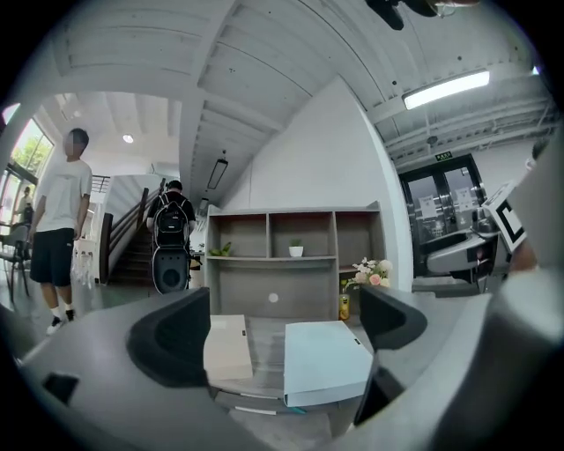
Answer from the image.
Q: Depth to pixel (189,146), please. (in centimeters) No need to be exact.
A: 177
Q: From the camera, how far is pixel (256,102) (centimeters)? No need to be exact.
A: 131
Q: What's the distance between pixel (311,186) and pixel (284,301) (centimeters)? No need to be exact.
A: 94
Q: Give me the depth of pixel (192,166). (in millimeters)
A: 2508
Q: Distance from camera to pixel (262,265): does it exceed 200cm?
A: no
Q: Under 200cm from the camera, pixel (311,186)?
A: yes
